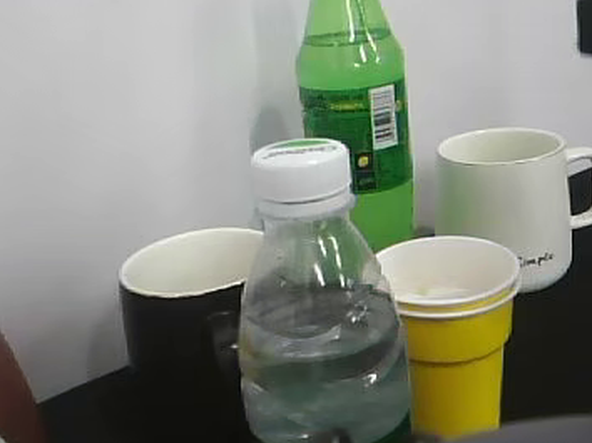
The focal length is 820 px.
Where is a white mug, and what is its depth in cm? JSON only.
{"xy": [500, 183], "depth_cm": 50.4}
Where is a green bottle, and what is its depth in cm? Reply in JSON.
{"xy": [348, 67], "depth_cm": 43.4}
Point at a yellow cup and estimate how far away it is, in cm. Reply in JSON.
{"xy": [452, 283], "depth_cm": 40.7}
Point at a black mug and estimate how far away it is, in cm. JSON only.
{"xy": [211, 266], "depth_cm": 42.7}
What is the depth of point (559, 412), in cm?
39.9
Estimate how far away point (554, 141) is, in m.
0.531
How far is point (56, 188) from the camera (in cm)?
43.5
